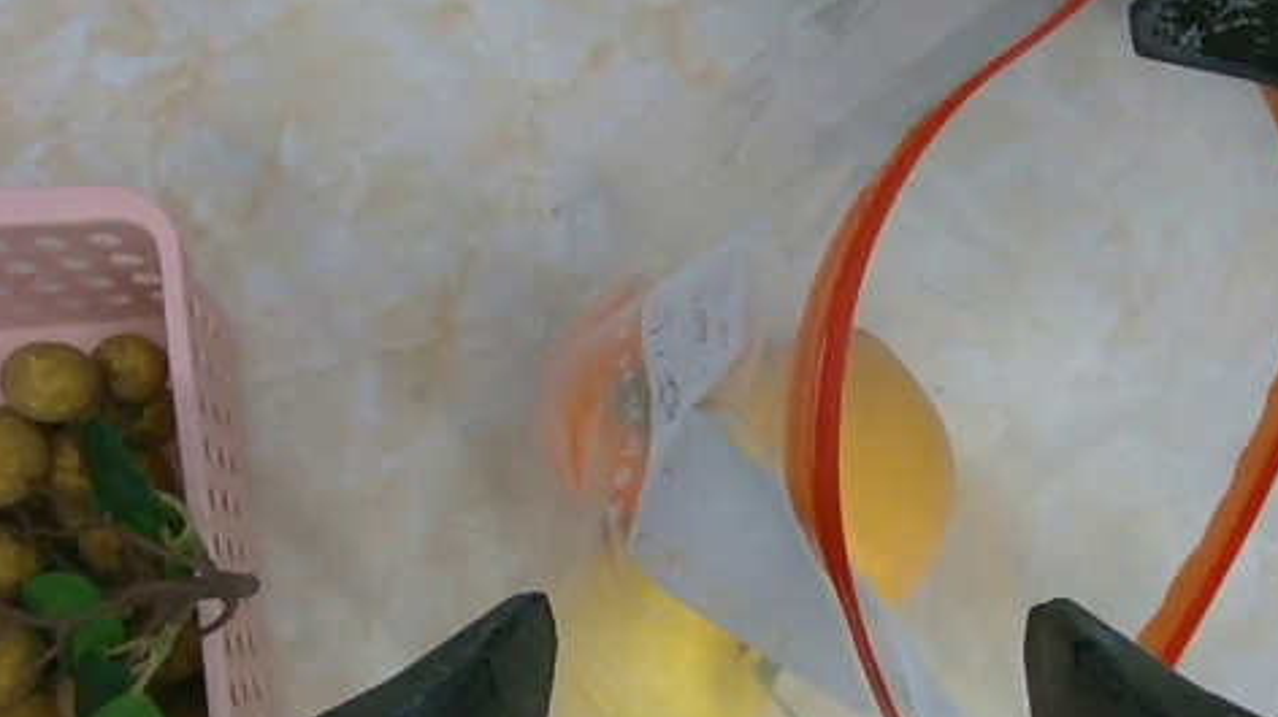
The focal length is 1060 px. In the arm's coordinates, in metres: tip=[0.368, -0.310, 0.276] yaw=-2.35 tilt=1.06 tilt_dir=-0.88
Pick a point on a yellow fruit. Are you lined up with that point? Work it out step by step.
Yellow fruit: pixel (894, 477)
Spot straight below the gripper: (699, 659)
Error right in the picture ≈ 0.053 m
Error up in the picture ≈ 0.051 m
Picture right, in the arm's axes = (cos(yaw), sin(yaw)) = (cos(-2.35), sin(-2.35)) = (-0.703, -0.711)
Picture up, in the arm's axes = (-sin(yaw), cos(yaw)) = (0.711, -0.703)
Move = error right × picture right + error up × picture up = 0.053 × (-0.703, -0.711) + 0.051 × (0.711, -0.703) = (-0.001, -0.074) m
Goal = tip + move = (0.368, -0.310) + (-0.001, -0.074) = (0.367, -0.384) m
Length of the move = √((-0.001)² + (-0.074)²) = 0.074 m
Lined up (within 0.02 m)? 0.074 ≥ 0.02, so no
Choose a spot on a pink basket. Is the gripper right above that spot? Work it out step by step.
Pink basket: pixel (77, 266)
Spot straight below the gripper: (699, 659)
Error right in the picture ≈ -0.192 m
Error up in the picture ≈ 0.118 m
Picture right, in the arm's axes = (cos(yaw), sin(yaw)) = (cos(-2.35), sin(-2.35)) = (-0.703, -0.711)
Picture up, in the arm's axes = (-sin(yaw), cos(yaw)) = (0.711, -0.703)
Move = error right × picture right + error up × picture up = -0.192 × (-0.703, -0.711) + 0.118 × (0.711, -0.703) = (0.219, 0.054) m
Goal = tip + move = (0.368, -0.310) + (0.219, 0.054) = (0.587, -0.256) m
Length of the move = √(0.219² + 0.054²) = 0.226 m
Lined up (within 0.02 m)? 0.226 ≥ 0.02, so no
